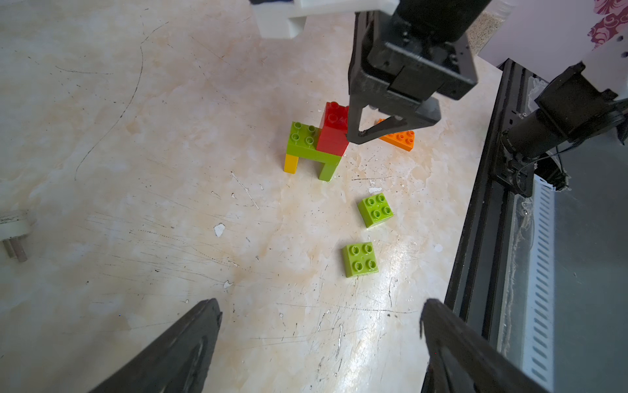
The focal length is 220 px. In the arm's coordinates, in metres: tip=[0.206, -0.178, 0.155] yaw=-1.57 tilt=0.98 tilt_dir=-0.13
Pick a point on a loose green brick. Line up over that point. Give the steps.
Loose green brick: at (375, 210)
Going straight down, the gripper lands at: (290, 314)
Offset right in the image: about 0.099 m
Offset up in the image: about 0.106 m
Image right, in the arm's axes = (cos(yaw), sin(yaw)) = (cos(-1.57), sin(-1.57)) = (0.001, -1.000)
Image up, in the arm's axes = (-sin(yaw), cos(yaw)) = (1.000, 0.001)
Move = offset right * image right + offset up * image up = 0.099 * (0.001, -1.000) + 0.106 * (1.000, 0.001) = (0.106, -0.099) m
Goal = tip + move = (0.206, -0.178) + (0.106, -0.099) = (0.312, -0.277) m
Distance to move = sqrt(0.106^2 + (-0.099)^2) = 0.145 m
Lined up before moving (within 0.02 m)? 0.145 >= 0.02, so no
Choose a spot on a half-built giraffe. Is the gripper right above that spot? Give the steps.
Half-built giraffe: at (316, 145)
Going straight down, the gripper lands at: (290, 314)
Offset right in the image: about 0.017 m
Offset up in the image: about 0.156 m
Image right, in the arm's axes = (cos(yaw), sin(yaw)) = (cos(-1.57), sin(-1.57)) = (0.001, -1.000)
Image up, in the arm's axes = (-sin(yaw), cos(yaw)) = (1.000, 0.001)
Move = offset right * image right + offset up * image up = 0.017 * (0.001, -1.000) + 0.156 * (1.000, 0.001) = (0.156, -0.017) m
Goal = tip + move = (0.206, -0.178) + (0.156, -0.017) = (0.362, -0.195) m
Distance to move = sqrt(0.156^2 + (-0.017)^2) = 0.157 m
Lined up (within 0.02 m)? 0.157 >= 0.02, so no
